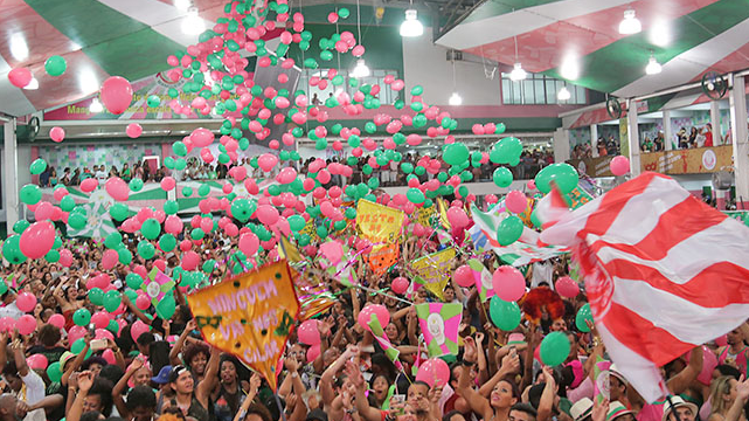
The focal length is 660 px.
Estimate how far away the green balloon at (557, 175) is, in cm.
443.4
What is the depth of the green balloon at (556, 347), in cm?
367.4
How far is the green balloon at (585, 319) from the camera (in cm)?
456.2
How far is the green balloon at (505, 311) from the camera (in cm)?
430.1
